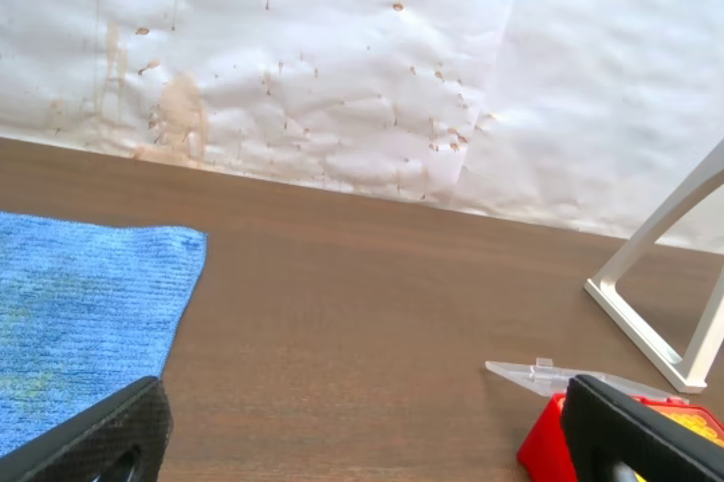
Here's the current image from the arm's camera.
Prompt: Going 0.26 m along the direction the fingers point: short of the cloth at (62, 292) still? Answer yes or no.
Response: no

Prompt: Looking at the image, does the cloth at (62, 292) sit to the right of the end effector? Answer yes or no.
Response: no

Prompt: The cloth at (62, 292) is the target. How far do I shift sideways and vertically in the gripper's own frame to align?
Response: 0.239 m to the left, 0.109 m down

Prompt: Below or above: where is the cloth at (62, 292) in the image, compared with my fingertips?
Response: above

